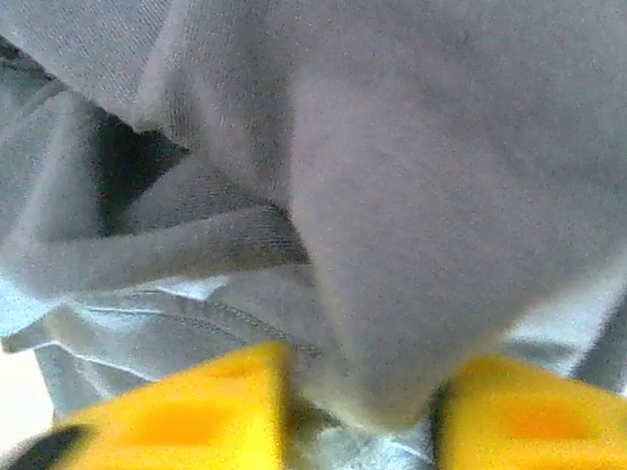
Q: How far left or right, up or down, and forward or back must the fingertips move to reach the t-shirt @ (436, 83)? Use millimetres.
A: Shift 14 millimeters right, 44 millimeters up and 25 millimeters forward.
